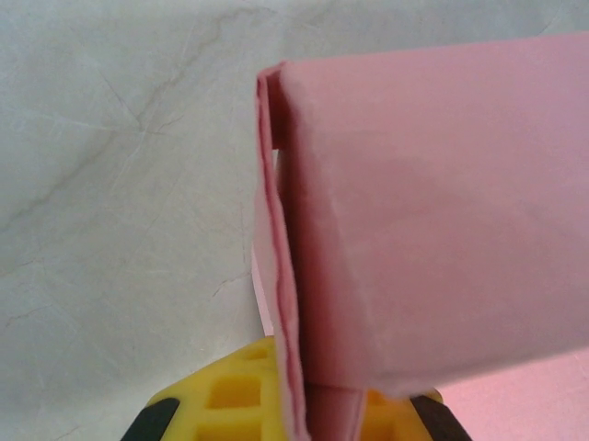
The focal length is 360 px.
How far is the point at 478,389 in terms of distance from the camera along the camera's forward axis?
6.07 inches

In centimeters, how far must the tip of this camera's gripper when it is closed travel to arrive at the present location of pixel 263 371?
2.2

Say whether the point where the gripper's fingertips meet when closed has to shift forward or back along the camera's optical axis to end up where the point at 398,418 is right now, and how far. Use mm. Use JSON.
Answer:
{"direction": "back", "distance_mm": 36}

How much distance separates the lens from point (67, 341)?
0.121m

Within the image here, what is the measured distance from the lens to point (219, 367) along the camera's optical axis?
0.241 ft

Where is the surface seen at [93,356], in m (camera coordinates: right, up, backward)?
(-0.067, -0.046, -0.122)

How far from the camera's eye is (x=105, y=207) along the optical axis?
12.9cm

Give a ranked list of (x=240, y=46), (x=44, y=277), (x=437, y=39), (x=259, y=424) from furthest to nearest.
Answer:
(x=437, y=39) → (x=240, y=46) → (x=44, y=277) → (x=259, y=424)

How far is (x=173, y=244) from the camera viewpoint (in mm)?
132

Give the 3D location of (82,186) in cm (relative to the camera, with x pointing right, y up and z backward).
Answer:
(-7.4, 1.3, -12.8)

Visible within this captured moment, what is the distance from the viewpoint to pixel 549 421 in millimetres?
159

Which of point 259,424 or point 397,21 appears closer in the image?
point 259,424

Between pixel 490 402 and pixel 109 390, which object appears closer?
pixel 109 390

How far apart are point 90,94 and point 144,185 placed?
3.9cm

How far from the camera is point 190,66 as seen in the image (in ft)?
0.466

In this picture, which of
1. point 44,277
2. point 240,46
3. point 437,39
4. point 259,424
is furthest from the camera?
point 437,39

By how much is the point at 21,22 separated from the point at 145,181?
73mm

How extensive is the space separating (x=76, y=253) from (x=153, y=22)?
93 millimetres

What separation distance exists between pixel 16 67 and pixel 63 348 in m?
0.101

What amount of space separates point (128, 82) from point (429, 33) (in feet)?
0.445

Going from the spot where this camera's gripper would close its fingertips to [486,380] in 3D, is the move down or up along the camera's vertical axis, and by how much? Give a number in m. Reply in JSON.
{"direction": "down", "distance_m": 0.034}

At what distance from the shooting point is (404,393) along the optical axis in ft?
0.204

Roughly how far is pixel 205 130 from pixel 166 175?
2.4 cm

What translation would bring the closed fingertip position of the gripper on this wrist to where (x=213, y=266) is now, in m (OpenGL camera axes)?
(-0.029, 0.018, -0.042)

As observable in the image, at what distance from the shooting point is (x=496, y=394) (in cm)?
15.6

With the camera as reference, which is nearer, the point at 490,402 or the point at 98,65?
the point at 98,65

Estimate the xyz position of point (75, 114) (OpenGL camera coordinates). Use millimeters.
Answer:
(-78, 39, -130)
